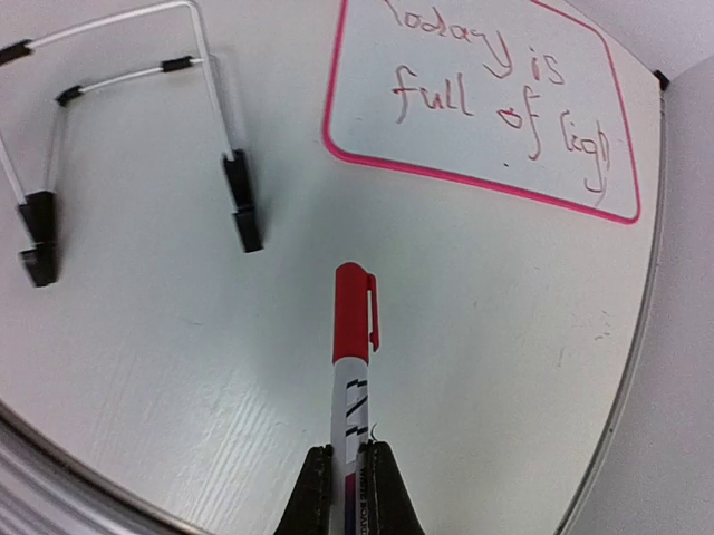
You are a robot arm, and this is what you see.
### So how far is the spot at x=261, y=50 from the spot at x=29, y=217? (Unit: millimetres)
233 millimeters

### For this image, determine the depth of the spot at x=78, y=154. (Unit: millimetres)
Looks like 254 millimeters.

### Does the spot at x=60, y=329 fall at a range of less than 580 millimeters from the camera?
yes

### I'm trying to tell which is farther from the camera, the spot at x=29, y=217 or the spot at x=261, y=50.
The spot at x=261, y=50 is farther.

### For this image, determine the depth of the spot at x=66, y=439. (Unit: millimetres)
About 221 millimeters from the camera.

### Estimate how far from the lens the spot at x=285, y=318 is. (Unit: millimetres)
Its depth is about 266 millimeters.

### What is the distance between the camera and the spot at x=85, y=224? (Unit: millimetres)
Around 248 millimeters.

### How much is the distance from the spot at x=285, y=318 to the spot at x=78, y=154? (Unit: millimetres)
About 220 millimeters.

